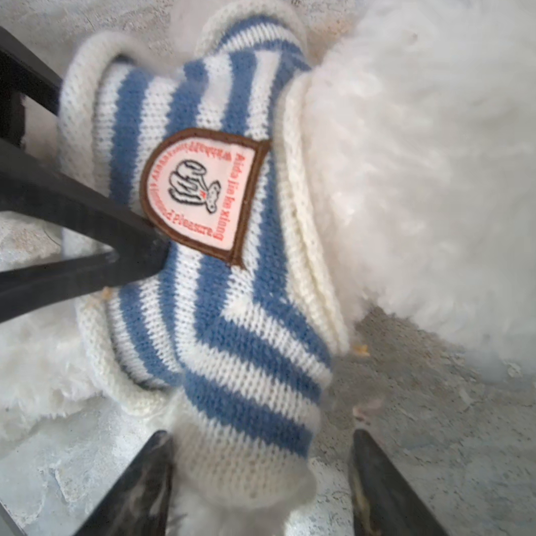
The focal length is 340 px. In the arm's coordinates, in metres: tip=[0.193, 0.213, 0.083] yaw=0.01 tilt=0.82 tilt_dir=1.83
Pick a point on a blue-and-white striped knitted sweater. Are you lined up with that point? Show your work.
Blue-and-white striped knitted sweater: pixel (212, 332)
Spot straight below the gripper: (249, 451)
Gap right in the picture ≈ -0.009 m
Gap up in the picture ≈ 0.029 m
Picture right, in the arm's axes = (cos(yaw), sin(yaw)) = (cos(0.01), sin(0.01)) = (1.000, 0.010)
Picture up, in the arm's axes = (-sin(yaw), cos(yaw)) = (-0.010, 1.000)
Move = gap right × picture right + gap up × picture up = -0.009 × (1.000, 0.010) + 0.029 × (-0.010, 1.000) = (-0.009, 0.029) m
Target = tip + move = (0.193, 0.213) + (-0.009, 0.029) = (0.184, 0.242) m
Distance to move = √((-0.009)² + 0.029²) = 0.030 m
Lined up (within 0.02 m)? 0.030 ≥ 0.02, so no
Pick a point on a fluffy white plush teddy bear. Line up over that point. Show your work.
Fluffy white plush teddy bear: pixel (506, 178)
Spot straight below the gripper: (249, 451)
Gap right in the picture ≈ 0.067 m
Gap up in the picture ≈ 0.058 m
Picture right, in the arm's axes = (cos(yaw), sin(yaw)) = (cos(0.01), sin(0.01)) = (1.000, 0.010)
Picture up, in the arm's axes = (-sin(yaw), cos(yaw)) = (-0.010, 1.000)
Move = gap right × picture right + gap up × picture up = 0.067 × (1.000, 0.010) + 0.058 × (-0.010, 1.000) = (0.066, 0.059) m
Target = tip + move = (0.193, 0.213) + (0.066, 0.059) = (0.259, 0.272) m
Distance to move = √(0.066² + 0.059²) = 0.089 m
Lined up before the move (within 0.02 m)? 0.089 ≥ 0.02, so no
